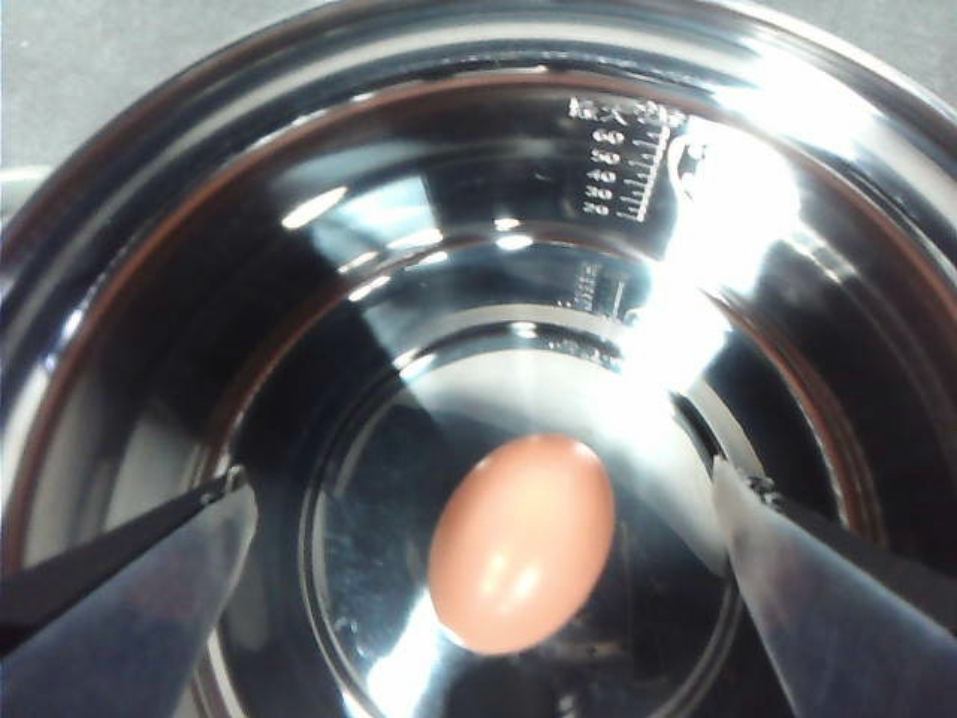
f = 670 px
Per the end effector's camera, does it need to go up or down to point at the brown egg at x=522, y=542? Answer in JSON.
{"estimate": "down"}
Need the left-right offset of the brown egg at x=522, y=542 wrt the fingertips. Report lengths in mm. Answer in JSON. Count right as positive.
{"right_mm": 8}
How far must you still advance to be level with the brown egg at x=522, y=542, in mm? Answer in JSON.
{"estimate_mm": 20}
